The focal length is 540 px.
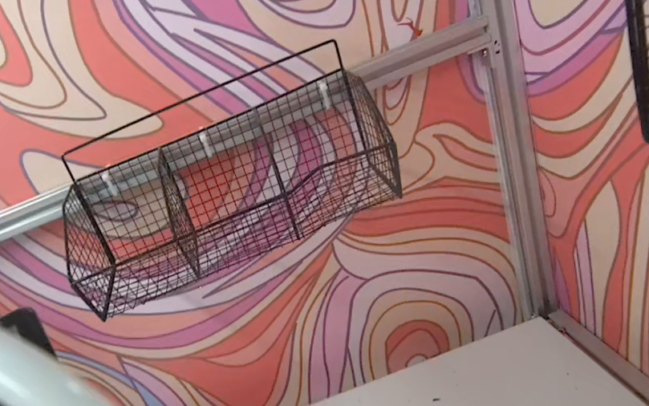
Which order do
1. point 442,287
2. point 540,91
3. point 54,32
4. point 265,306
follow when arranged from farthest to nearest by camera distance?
1. point 442,287
2. point 265,306
3. point 540,91
4. point 54,32

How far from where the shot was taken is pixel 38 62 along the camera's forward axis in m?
0.606

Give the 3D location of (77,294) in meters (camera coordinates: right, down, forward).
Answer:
(-0.331, 0.113, 0.671)

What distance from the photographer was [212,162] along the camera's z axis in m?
0.679

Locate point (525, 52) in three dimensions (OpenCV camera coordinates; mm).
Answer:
(233, -166, 699)

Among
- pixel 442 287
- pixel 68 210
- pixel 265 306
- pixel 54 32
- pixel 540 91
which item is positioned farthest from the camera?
pixel 442 287

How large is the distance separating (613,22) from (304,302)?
1.530 ft

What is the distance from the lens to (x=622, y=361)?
0.684m

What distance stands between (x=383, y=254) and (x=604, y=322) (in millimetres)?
280

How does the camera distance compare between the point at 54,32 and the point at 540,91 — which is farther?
the point at 540,91

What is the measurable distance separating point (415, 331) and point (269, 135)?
1.183ft

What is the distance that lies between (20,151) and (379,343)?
55.4 cm

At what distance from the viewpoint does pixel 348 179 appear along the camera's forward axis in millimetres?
707

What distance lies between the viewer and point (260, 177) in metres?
0.699

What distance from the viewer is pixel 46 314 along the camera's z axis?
68.7 centimetres

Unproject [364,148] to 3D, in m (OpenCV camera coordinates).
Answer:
(0.044, -0.062, 0.701)

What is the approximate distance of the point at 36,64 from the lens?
23.86 inches

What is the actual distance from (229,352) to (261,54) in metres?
0.390

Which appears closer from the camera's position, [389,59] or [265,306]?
[389,59]

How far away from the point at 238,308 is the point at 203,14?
366 millimetres

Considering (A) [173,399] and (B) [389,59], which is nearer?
(B) [389,59]

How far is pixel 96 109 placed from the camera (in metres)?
0.634

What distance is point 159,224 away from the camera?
688 mm
